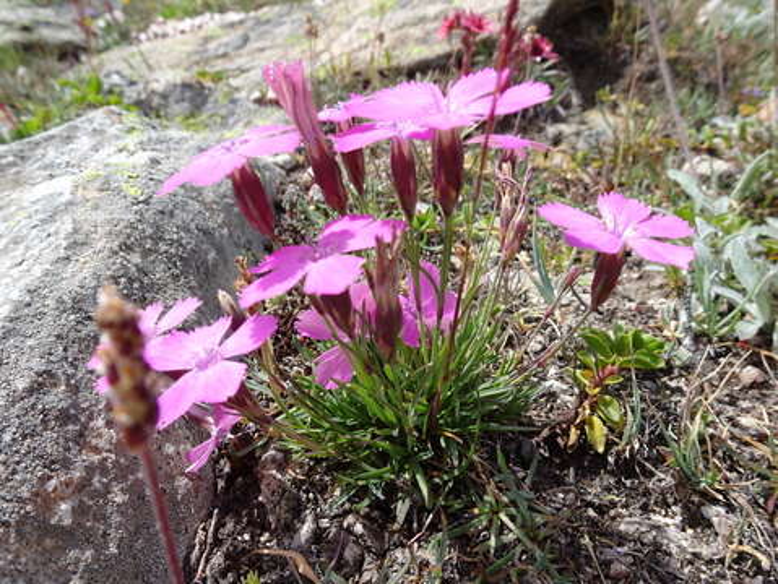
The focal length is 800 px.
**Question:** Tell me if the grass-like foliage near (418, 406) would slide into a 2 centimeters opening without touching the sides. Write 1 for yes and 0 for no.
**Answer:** 0

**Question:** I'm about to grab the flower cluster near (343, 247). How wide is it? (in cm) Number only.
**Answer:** 8.0

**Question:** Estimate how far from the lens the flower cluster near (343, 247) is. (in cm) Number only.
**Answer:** 11.8

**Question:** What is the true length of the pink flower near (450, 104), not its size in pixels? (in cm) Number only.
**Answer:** 3.2

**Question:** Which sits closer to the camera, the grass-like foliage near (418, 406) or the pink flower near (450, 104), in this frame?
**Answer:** pink flower

